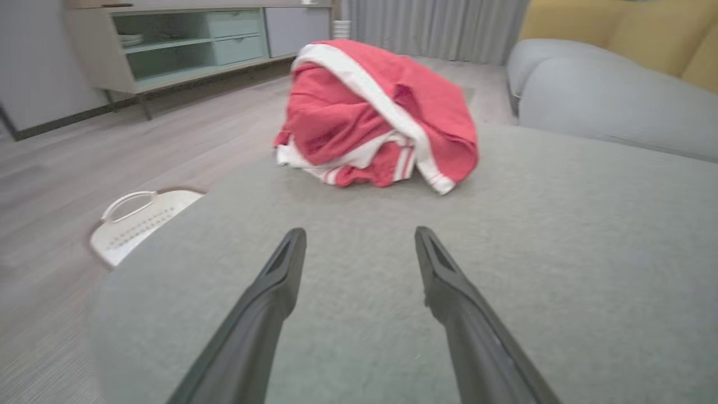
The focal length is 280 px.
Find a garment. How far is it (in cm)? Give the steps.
Pixel: (382, 113)
Edges: (288, 100), (478, 144)
Size in the image = √((478 − 288)² + (144 − 100)²) = 195 px
Actual size ≈ 18.0 cm
Depth = focal length × actual size ÷ size in the image = 280 × 18.0 ÷ 195 = 25.8 cm
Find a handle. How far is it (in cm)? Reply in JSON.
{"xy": [133, 217], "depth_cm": 62.0}
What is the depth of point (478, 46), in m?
3.100
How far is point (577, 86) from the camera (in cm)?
77.3
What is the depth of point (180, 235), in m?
0.230
